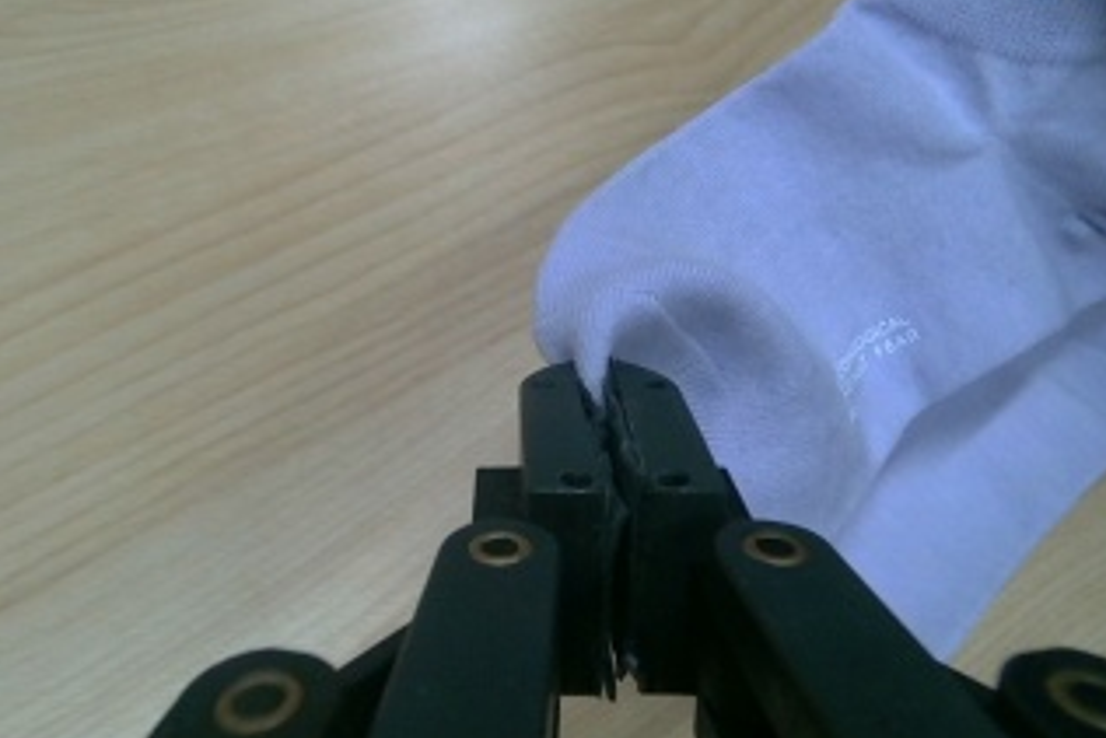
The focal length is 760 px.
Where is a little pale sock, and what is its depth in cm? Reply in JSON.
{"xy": [918, 194], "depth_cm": 15.8}
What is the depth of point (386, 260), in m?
0.206
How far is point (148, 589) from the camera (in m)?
0.161
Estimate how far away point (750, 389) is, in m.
0.122
